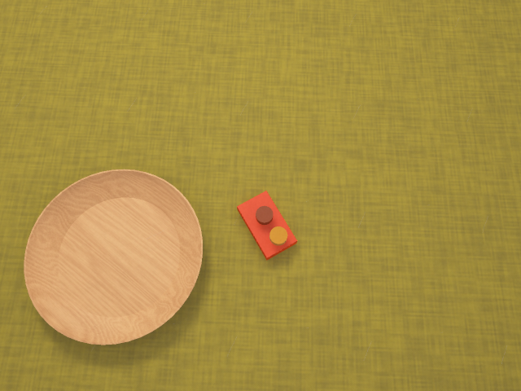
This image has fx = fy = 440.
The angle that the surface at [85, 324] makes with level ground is 33°.
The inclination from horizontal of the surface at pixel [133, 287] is 0°.
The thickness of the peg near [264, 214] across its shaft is 2.3 cm.
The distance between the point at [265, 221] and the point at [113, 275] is 20.8 cm.
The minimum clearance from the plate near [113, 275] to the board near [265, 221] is 5.5 cm.
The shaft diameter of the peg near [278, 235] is 2.3 cm.
